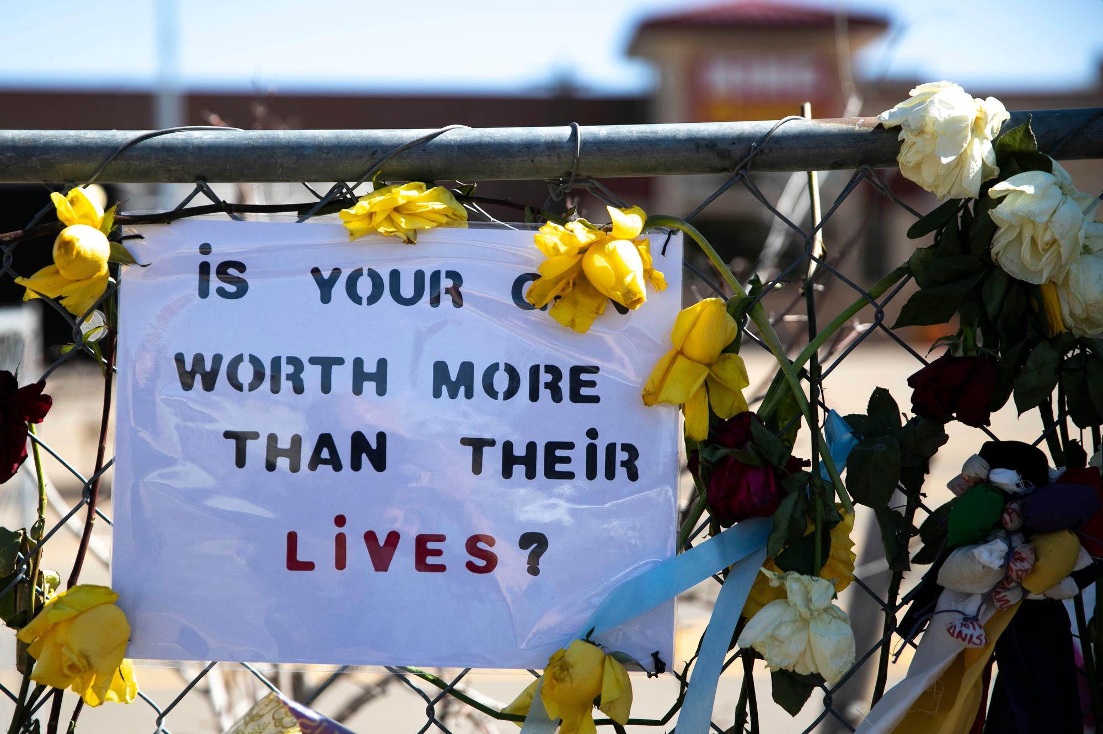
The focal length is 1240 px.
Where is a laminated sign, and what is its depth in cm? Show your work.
Location: (380, 448)
Endpoints: (120, 422), (676, 479)
Span in pixels = sqrt((676 - 120)**2 + (479 - 422)**2) = 559 px
True span ~ 29.1 cm
Depth = focal length * true span / span in pixels = 1240 * 29.1 / 559 = 64.6 cm
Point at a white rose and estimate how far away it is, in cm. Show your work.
Location: (946, 139)
Endpoints: (912, 89), (979, 192)
Span in pixels = sqrt((979 - 912)**2 + (192 - 89)**2) = 123 px
True span ~ 6.1 cm
Depth = focal length * true span / span in pixels = 1240 * 6.1 / 123 = 61.5 cm
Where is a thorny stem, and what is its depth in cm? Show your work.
Location: (766, 338)
Endpoints: (676, 217), (852, 510)
Span in pixels = sqrt((852 - 676)**2 + (510 - 217)**2) = 342 px
True span ~ 17.6 cm
Depth = focal length * true span / span in pixels = 1240 * 17.6 / 342 = 63.8 cm
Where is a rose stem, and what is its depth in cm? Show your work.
Location: (810, 337)
Endpoints: (807, 102), (817, 575)
Span in pixels = sqrt((817 - 807)**2 + (575 - 102)**2) = 473 px
True span ~ 25.4 cm
Depth = focal length * true span / span in pixels = 1240 * 25.4 / 473 = 66.6 cm
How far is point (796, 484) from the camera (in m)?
0.62
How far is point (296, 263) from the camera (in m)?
0.65
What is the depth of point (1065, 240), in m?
0.60
